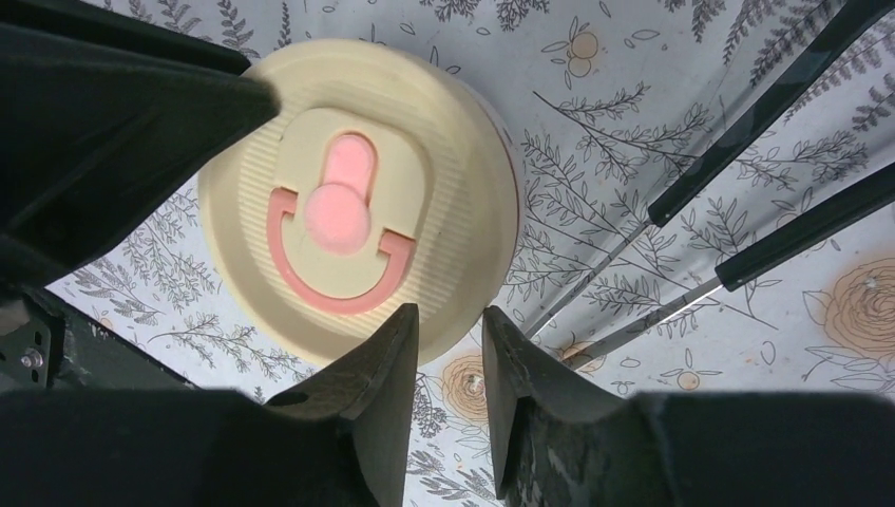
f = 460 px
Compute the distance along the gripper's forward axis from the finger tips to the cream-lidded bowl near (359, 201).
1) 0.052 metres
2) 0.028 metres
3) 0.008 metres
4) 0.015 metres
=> 2)
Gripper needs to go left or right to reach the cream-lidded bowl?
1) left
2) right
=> 1)
